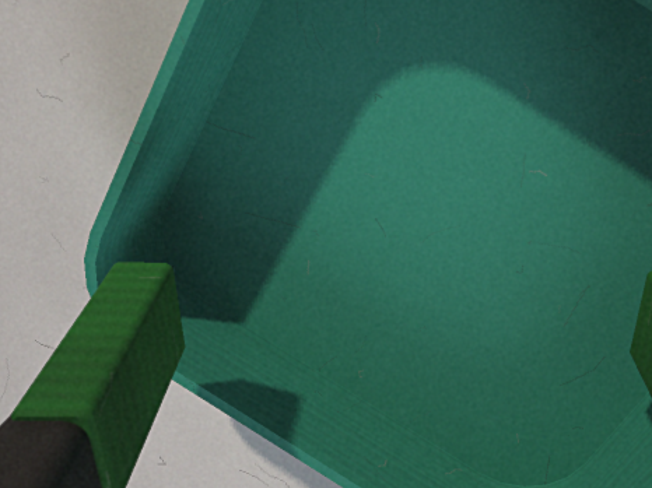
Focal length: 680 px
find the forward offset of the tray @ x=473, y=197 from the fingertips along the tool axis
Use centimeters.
2.3 centimeters.
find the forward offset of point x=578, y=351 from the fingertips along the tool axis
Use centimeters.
1.4 centimeters.
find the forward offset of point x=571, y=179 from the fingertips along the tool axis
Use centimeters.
2.0 centimeters.
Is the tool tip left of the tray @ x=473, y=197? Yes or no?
Yes.
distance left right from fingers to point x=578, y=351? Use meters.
0.031 meters to the right.
